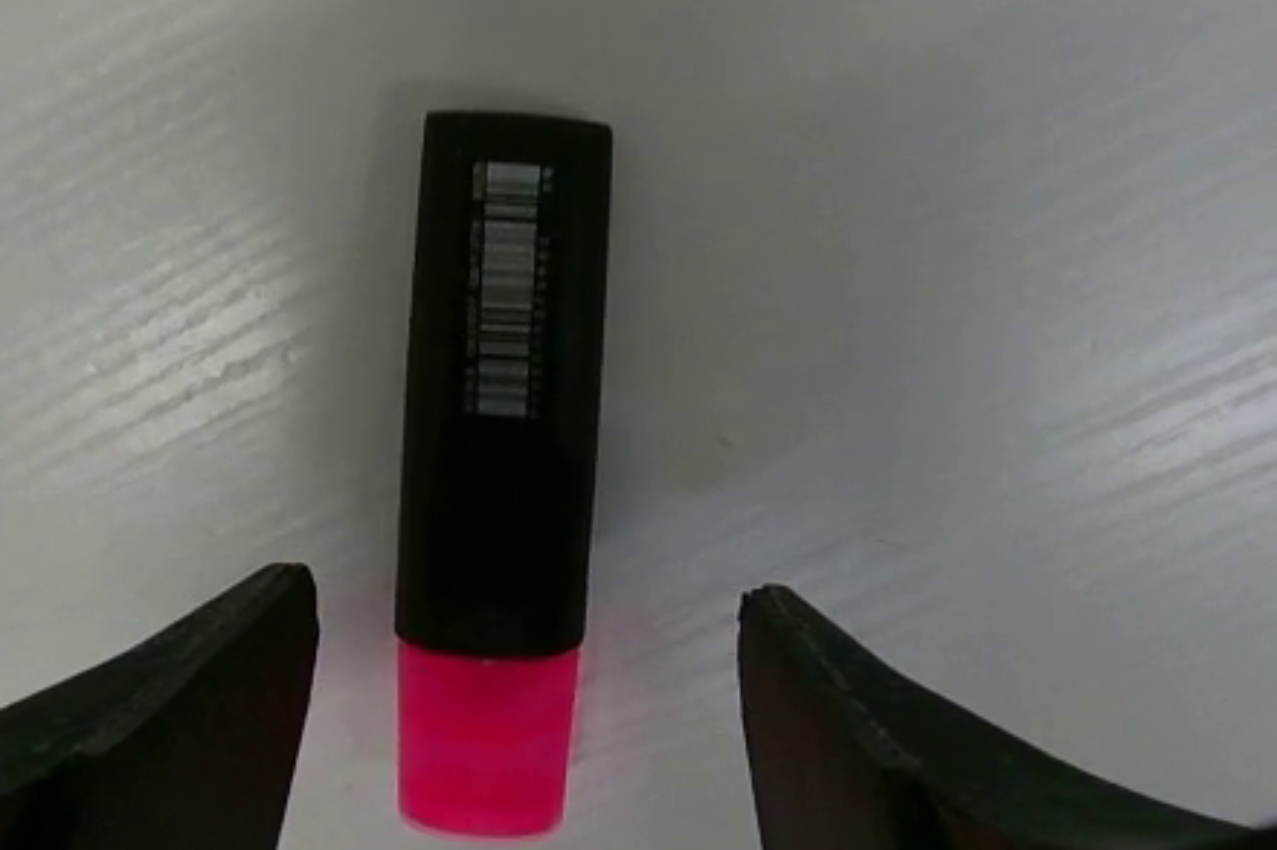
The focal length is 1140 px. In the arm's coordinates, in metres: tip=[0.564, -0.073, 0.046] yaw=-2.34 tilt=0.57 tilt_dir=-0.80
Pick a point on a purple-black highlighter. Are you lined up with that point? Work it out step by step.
Purple-black highlighter: at (503, 358)
Going straight down, the gripper lands at: (521, 564)
Offset right in the image ≈ -0.003 m
Offset up in the image ≈ 0.029 m
Image right, in the arm's axes = (cos(yaw), sin(yaw)) = (cos(-2.34), sin(-2.34)) = (-0.696, -0.718)
Image up, in the arm's axes = (-sin(yaw), cos(yaw)) = (0.718, -0.696)
Move = offset right · image right + offset up · image up = -0.003 · (-0.696, -0.718) + 0.029 · (0.718, -0.696) = (0.023, -0.018) m
Goal = tip + move = (0.564, -0.073) + (0.023, -0.018) = (0.587, -0.091) m
Distance to move = √(0.023² + (-0.018)²) = 0.029 m
Lined up (within 0.02 m)? 0.029 ≥ 0.02, so no
